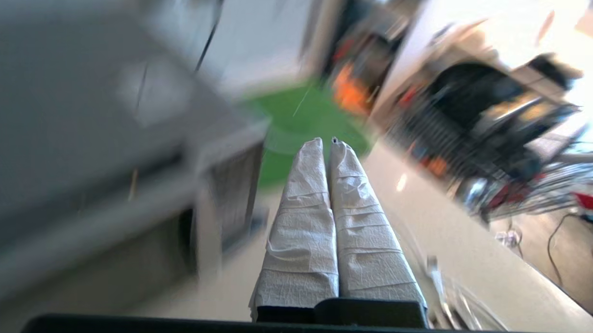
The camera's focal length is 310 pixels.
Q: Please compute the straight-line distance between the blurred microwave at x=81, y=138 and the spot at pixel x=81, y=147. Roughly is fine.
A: 0.01 m
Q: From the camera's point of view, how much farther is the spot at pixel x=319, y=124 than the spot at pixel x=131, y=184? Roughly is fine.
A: 0.44 m
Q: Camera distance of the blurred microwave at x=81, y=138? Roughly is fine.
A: 0.30 m
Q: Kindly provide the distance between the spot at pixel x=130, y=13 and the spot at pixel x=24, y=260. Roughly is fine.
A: 0.35 m
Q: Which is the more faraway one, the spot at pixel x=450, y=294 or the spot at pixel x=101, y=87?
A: the spot at pixel x=450, y=294
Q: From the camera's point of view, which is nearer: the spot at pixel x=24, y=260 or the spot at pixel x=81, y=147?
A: the spot at pixel x=24, y=260
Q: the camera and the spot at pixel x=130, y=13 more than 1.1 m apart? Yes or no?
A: no
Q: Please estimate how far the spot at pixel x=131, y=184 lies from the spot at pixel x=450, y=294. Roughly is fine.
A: 0.59 m
